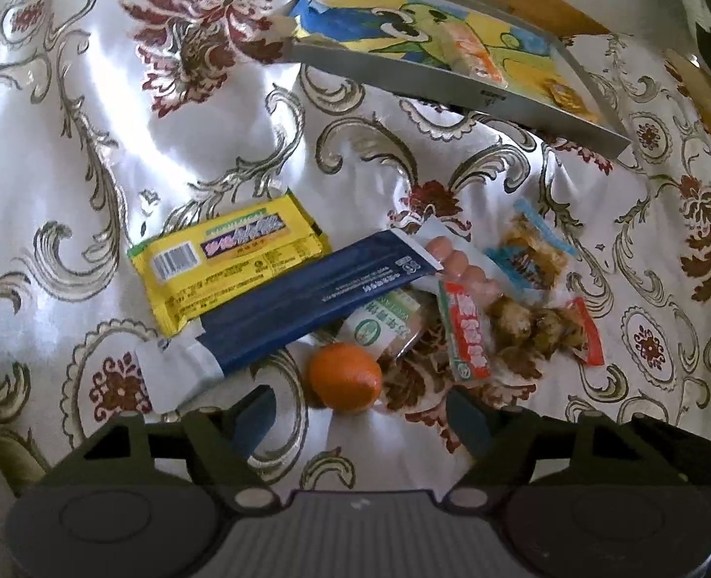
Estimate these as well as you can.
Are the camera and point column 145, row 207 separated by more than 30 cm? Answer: No
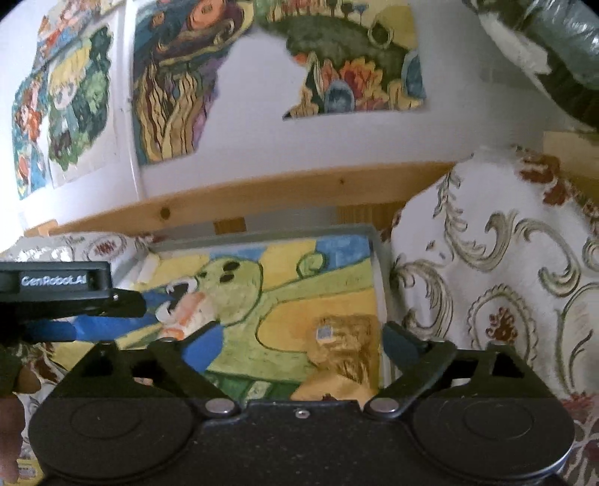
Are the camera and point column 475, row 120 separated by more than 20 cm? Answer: Yes
